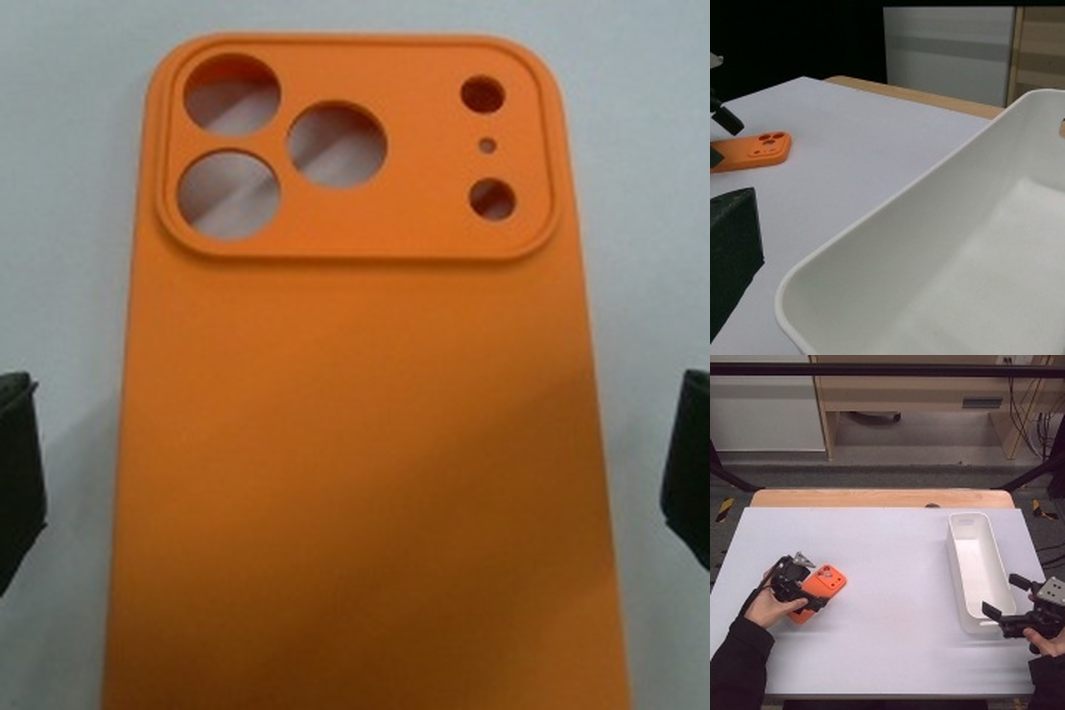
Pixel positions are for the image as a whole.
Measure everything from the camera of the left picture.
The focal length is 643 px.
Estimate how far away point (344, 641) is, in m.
0.091
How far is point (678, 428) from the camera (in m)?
0.084
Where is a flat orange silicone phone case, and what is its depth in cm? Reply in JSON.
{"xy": [368, 431], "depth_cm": 9.8}
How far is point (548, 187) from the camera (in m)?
0.106
